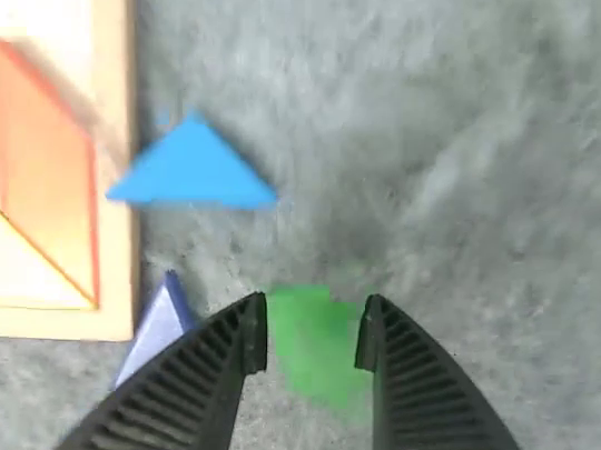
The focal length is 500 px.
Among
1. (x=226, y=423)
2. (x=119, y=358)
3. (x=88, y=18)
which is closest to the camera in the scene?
(x=226, y=423)

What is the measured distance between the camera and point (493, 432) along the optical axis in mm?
84

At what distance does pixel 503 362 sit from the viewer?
16.3 cm

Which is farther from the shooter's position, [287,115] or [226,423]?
[287,115]

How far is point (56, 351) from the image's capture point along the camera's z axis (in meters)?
0.164

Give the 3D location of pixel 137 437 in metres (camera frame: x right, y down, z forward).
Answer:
(-0.026, 0.035, 0.082)

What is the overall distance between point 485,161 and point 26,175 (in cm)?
13.5

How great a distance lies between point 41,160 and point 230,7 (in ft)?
0.229

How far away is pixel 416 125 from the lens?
15.0cm

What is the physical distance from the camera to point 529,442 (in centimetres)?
16.8

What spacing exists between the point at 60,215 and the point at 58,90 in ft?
0.117

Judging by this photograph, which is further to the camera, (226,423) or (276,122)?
(276,122)

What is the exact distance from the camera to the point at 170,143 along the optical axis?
5.72 inches

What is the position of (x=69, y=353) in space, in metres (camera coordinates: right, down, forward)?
(-0.075, 0.042, 0.164)

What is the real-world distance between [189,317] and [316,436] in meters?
0.059

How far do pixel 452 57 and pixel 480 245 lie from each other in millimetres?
57

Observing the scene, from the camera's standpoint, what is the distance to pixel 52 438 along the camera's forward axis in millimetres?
169

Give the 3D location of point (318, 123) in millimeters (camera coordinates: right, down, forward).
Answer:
(6, -31, 152)

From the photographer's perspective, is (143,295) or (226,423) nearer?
(226,423)

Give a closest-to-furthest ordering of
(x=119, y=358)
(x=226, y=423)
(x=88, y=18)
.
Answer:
(x=226, y=423) → (x=88, y=18) → (x=119, y=358)

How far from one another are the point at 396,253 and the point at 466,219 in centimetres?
2.4

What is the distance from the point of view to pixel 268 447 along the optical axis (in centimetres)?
16.8

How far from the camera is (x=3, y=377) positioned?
166mm
